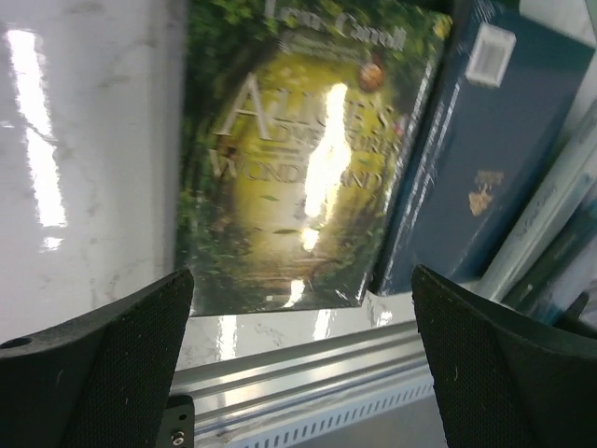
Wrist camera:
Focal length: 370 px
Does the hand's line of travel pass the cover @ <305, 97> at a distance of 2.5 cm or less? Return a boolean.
true

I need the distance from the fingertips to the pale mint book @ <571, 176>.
~28.7 cm

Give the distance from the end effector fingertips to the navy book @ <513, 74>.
~22.0 cm

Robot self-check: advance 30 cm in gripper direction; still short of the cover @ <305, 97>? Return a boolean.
false

